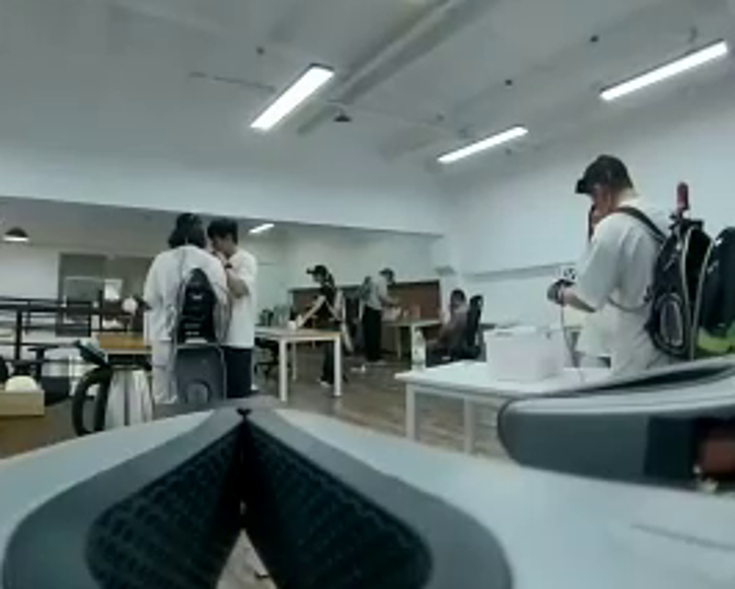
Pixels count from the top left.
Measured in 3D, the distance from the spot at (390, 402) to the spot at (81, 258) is 4.43 m.
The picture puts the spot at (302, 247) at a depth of 6.51 m.
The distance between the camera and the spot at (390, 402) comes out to 5.00 m.
